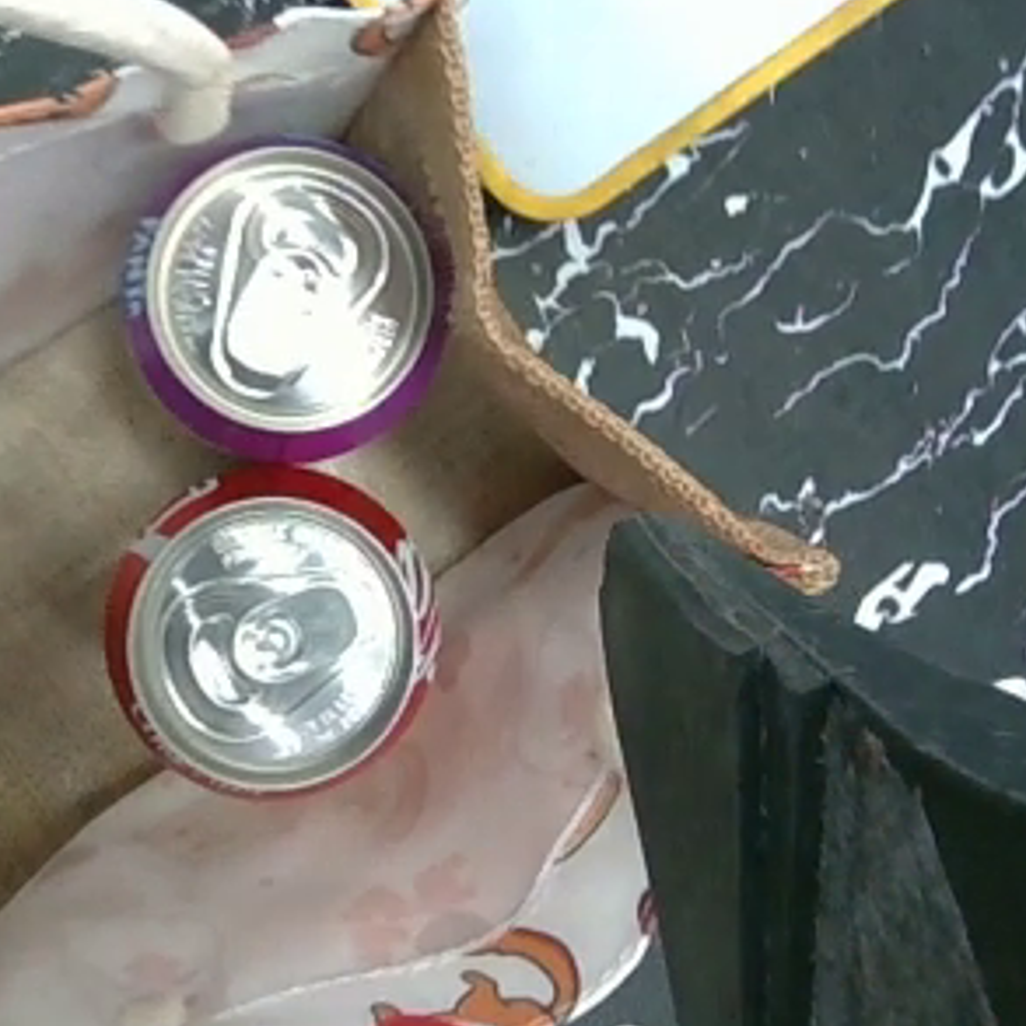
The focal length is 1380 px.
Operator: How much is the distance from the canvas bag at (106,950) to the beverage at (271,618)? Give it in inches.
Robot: 3.1
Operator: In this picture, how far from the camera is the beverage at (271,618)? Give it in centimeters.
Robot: 25.6
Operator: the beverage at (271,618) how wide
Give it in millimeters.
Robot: 62
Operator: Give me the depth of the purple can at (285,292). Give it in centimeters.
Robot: 25.9
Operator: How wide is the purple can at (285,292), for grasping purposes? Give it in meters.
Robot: 0.060
